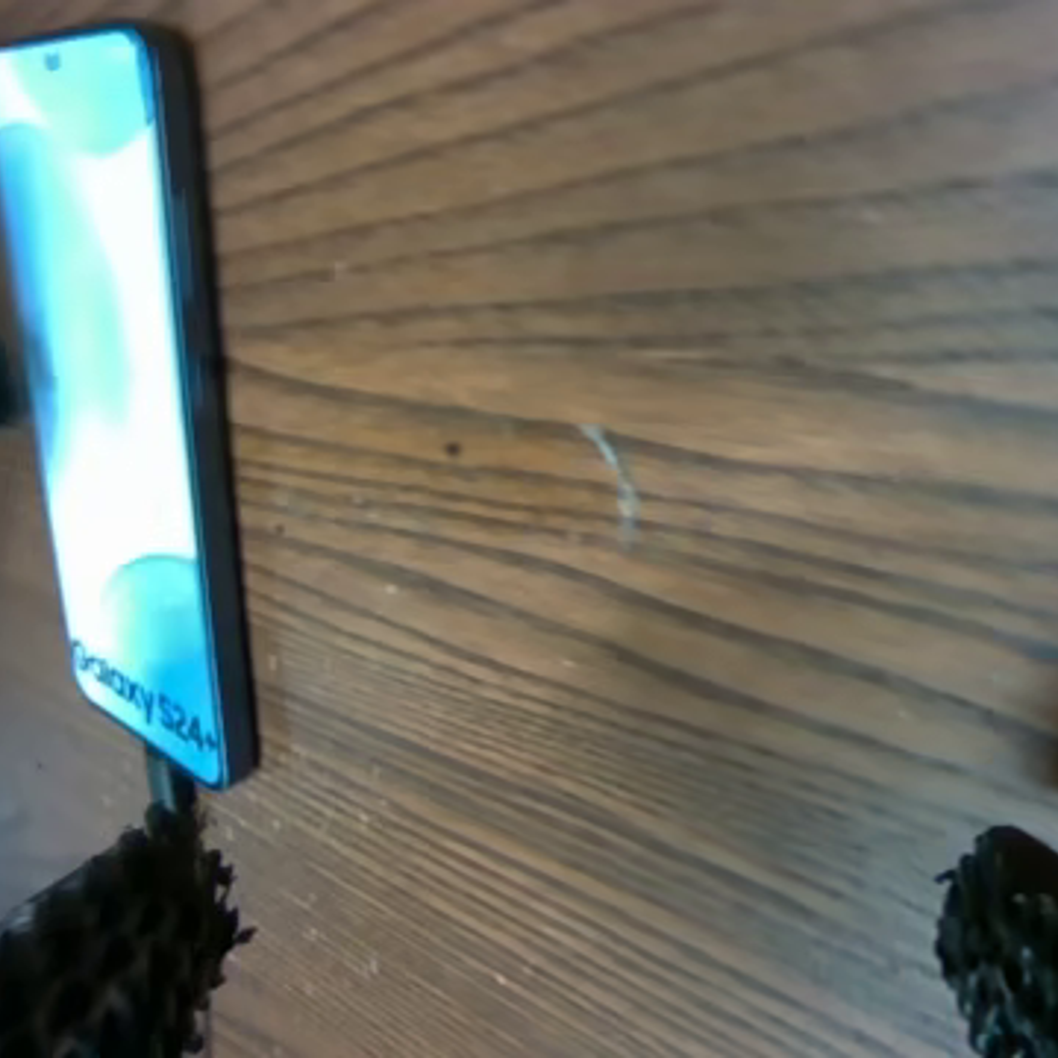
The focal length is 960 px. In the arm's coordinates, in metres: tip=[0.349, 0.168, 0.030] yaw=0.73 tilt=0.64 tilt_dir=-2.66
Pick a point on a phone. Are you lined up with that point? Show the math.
Phone: pixel (83, 89)
Where the gripper would land, going straight down: (788, 718)
Offset right in the picture ≈ -0.149 m
Offset up in the picture ≈ 0.089 m
Picture right, in the arm's axes = (cos(yaw), sin(yaw)) = (cos(0.73), sin(0.73)) = (0.745, 0.667)
Picture up, in the arm's axes = (-sin(yaw), cos(yaw)) = (-0.667, 0.745)
Move = offset right × picture right + offset up × picture up = -0.149 × (0.745, 0.667) + 0.089 × (-0.667, 0.745) = (-0.170, -0.033) m
Target = tip + move = (0.349, 0.168) + (-0.170, -0.033) = (0.179, 0.135) m
Distance to move = √((-0.170)² + (-0.033)²) = 0.173 m
Lined up (within 0.02 m)? 0.173 ≥ 0.02, so no
